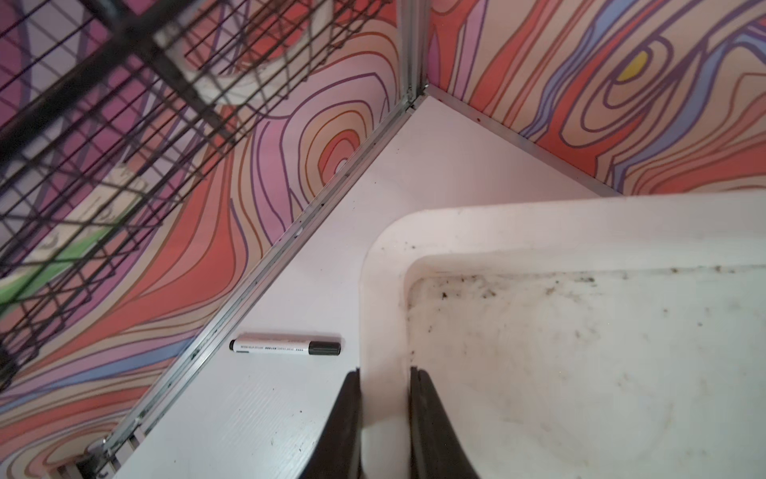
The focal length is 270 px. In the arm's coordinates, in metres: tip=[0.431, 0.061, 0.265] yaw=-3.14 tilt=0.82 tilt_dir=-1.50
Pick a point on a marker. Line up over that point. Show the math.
Marker: at (285, 349)
Where the gripper would land: (399, 351)
Gap right in the picture ≈ -0.143 m
Gap up in the picture ≈ 0.004 m
Picture right, in the arm's axes = (cos(yaw), sin(yaw)) = (cos(-3.14), sin(-3.14)) = (-1.000, -0.002)
Picture up, in the arm's axes = (-sin(yaw), cos(yaw)) = (0.002, -1.000)
Move = gap right · picture right + gap up · picture up = -0.143 · (-1.000, -0.002) + 0.004 · (0.002, -1.000) = (0.143, -0.004) m
Target = tip + move = (0.431, 0.061) + (0.143, -0.004) = (0.574, 0.057) m
Length of the move = √(0.143² + (-0.004)²) = 0.143 m
Lined up before moving (within 0.02 m)? 0.143 ≥ 0.02, so no
